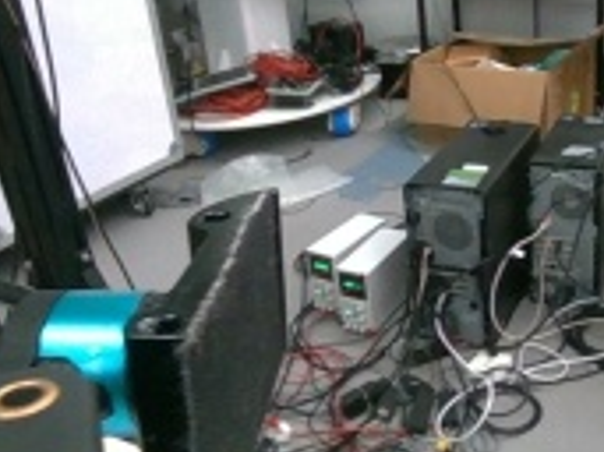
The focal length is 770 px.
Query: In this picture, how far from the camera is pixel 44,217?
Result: 4.3 feet
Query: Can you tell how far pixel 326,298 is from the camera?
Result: 5.7 feet
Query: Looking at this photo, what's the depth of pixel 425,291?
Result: 5.1 feet
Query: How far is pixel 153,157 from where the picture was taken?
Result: 8.1 feet
